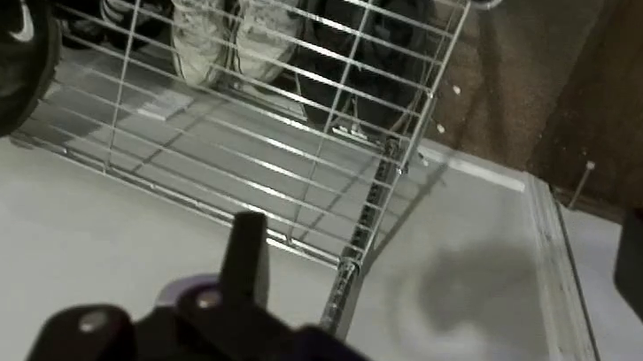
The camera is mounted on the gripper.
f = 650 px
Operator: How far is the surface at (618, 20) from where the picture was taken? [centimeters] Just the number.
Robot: 103.0
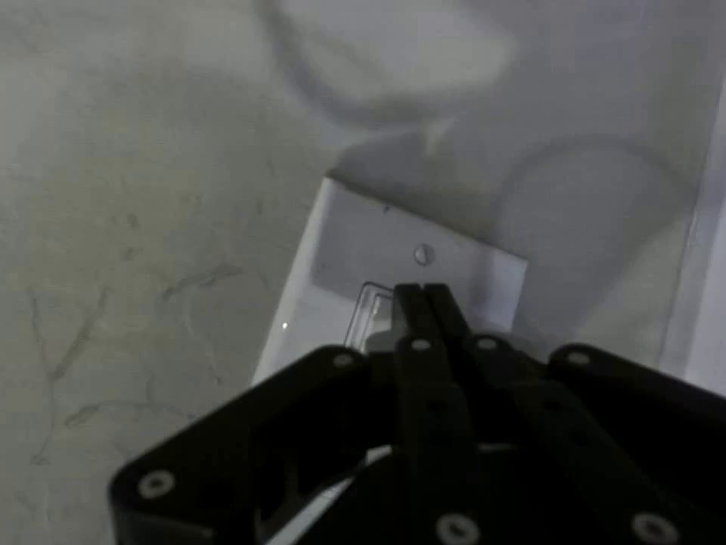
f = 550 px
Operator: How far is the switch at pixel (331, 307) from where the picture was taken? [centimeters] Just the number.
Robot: 17.5
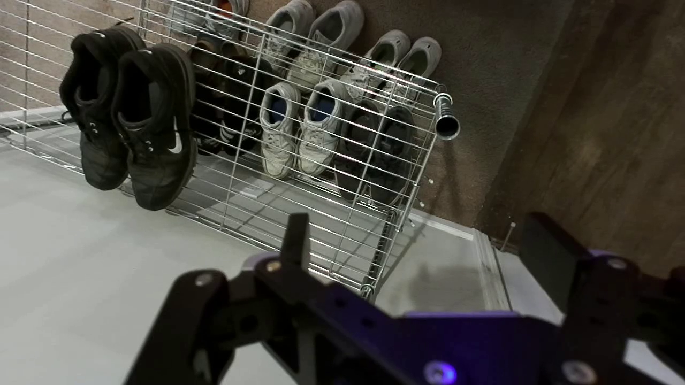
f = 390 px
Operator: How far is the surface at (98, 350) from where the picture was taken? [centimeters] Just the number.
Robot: 49.0
